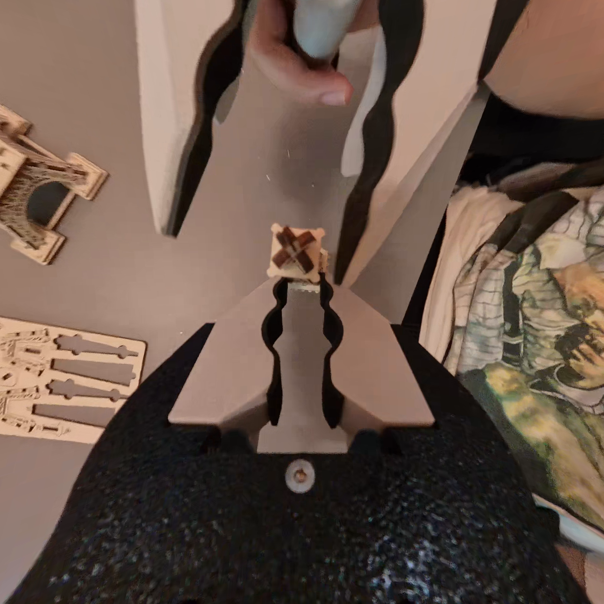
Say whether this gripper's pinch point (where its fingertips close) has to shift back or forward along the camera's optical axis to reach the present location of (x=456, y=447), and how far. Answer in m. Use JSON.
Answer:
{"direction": "back", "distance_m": 0.094}

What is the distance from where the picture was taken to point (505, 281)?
0.251 meters

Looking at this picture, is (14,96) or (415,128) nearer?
(415,128)

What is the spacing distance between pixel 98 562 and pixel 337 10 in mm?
170

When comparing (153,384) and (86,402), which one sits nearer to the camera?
(153,384)

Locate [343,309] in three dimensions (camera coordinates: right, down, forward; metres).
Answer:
(0.017, 0.003, 0.105)

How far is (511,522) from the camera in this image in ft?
0.155

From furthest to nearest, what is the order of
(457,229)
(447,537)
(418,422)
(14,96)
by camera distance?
(457,229) → (14,96) → (418,422) → (447,537)

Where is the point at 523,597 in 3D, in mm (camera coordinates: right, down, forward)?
(32, 43, 37)

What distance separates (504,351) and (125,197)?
0.365 m

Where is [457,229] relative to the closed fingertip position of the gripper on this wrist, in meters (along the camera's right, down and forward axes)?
(0.172, -0.066, 0.127)

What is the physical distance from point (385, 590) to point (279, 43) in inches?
6.97

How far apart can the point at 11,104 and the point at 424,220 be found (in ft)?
1.099

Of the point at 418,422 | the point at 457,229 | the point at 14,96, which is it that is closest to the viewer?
the point at 418,422

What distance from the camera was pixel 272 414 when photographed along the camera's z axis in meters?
0.075

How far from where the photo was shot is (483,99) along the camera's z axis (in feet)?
0.751

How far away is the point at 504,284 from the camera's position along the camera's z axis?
9.93 inches

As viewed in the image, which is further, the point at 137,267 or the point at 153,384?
the point at 137,267

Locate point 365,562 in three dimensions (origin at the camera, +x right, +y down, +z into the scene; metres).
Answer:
(0.010, 0.041, 0.040)

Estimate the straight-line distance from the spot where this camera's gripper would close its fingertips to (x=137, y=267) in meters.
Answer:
0.143

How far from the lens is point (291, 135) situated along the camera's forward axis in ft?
0.697

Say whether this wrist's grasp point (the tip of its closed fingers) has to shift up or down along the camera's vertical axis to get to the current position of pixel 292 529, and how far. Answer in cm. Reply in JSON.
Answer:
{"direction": "down", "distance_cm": 5.3}

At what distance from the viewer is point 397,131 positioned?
0.215ft

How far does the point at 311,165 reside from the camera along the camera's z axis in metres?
0.217

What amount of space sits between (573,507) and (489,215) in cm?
28.3

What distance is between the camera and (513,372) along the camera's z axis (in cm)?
24.4

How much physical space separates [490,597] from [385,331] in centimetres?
6.5
